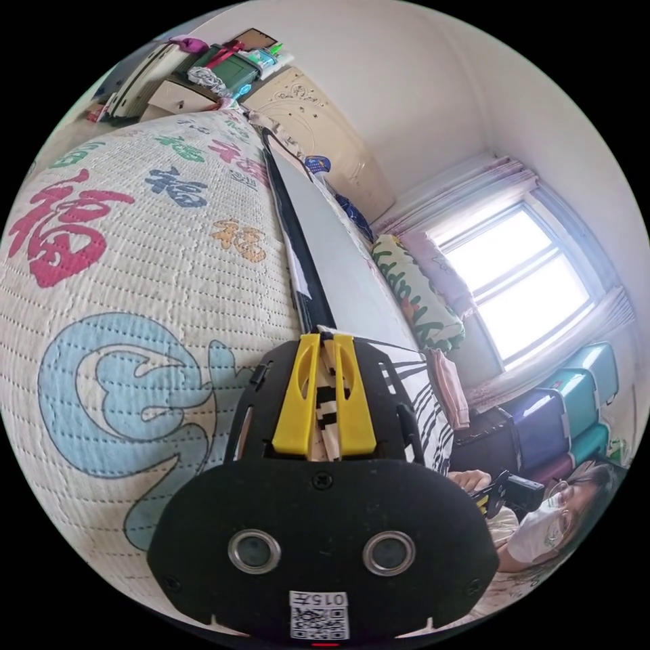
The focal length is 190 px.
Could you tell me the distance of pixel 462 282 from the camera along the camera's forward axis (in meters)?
1.21

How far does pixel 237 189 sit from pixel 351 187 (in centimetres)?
235.6

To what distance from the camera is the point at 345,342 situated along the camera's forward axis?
0.11 metres

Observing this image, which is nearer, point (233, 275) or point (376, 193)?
point (233, 275)

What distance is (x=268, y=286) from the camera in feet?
0.66

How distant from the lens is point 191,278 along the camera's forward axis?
128 millimetres

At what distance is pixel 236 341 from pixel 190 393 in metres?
0.06

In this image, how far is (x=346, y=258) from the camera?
0.52m

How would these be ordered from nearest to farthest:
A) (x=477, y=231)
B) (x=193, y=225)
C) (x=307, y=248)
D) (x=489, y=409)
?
(x=193, y=225)
(x=307, y=248)
(x=489, y=409)
(x=477, y=231)

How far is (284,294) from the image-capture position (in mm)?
222

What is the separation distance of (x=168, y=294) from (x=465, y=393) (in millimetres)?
1882

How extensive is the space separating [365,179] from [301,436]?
8.904 ft

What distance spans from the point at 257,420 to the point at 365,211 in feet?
9.27

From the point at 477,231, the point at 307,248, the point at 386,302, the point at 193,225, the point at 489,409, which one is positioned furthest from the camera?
the point at 477,231

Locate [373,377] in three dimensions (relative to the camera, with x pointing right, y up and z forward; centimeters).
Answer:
(2.2, -2.2, 8.9)

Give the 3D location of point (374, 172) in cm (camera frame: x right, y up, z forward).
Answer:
(58.4, 198.5, 184.1)

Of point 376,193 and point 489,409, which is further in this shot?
point 376,193

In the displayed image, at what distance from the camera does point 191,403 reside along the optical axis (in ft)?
0.31

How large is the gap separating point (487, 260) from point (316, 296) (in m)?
2.53

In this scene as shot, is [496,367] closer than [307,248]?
No

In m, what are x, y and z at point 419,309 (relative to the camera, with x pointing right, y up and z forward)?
(0.626, 0.149, 1.211)

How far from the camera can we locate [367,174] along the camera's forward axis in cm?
185.3

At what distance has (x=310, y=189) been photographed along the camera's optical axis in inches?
30.51
